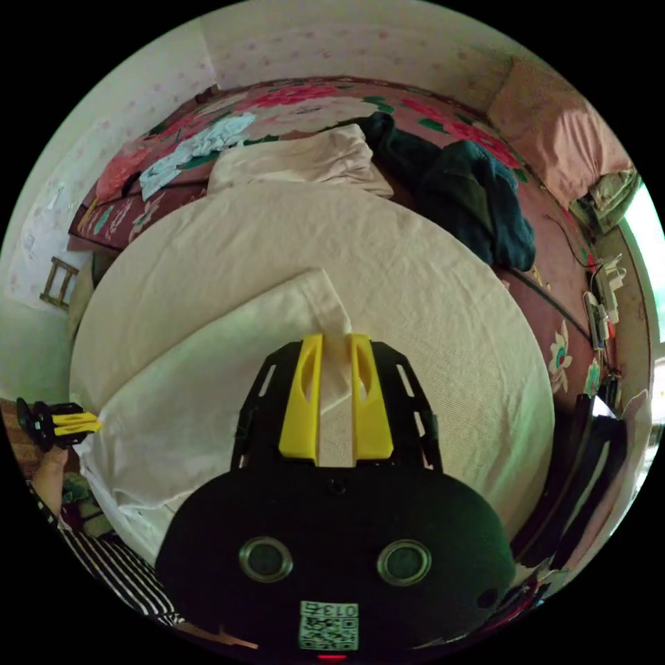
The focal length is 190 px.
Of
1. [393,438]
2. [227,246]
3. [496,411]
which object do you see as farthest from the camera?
[227,246]

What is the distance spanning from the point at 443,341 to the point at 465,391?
0.183ft

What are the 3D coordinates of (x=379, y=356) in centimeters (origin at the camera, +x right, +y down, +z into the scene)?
(2.4, 0.9, 10.0)

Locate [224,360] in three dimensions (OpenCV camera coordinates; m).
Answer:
(-0.110, 0.021, 0.177)

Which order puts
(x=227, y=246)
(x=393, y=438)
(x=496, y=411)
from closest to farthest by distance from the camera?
(x=393, y=438), (x=496, y=411), (x=227, y=246)

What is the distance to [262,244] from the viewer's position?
0.648ft

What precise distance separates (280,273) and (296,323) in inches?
2.26

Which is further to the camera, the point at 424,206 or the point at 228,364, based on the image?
the point at 424,206

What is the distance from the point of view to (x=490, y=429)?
0.515ft

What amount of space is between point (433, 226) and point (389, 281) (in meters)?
0.103

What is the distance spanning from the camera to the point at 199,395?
0.171 metres

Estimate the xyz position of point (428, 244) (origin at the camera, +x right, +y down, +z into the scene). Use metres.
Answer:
(0.107, -0.108, 0.192)

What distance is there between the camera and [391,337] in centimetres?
17.6

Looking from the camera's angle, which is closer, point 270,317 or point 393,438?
point 393,438

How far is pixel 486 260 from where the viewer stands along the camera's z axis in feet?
0.701

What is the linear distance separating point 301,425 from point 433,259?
0.209 m

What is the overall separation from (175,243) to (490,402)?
448mm

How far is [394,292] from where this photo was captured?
0.183m

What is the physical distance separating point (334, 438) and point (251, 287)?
170mm

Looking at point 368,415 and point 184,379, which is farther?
point 184,379

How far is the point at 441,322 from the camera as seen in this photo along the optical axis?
0.177 metres

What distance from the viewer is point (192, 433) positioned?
0.539 feet

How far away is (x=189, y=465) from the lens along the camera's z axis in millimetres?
158
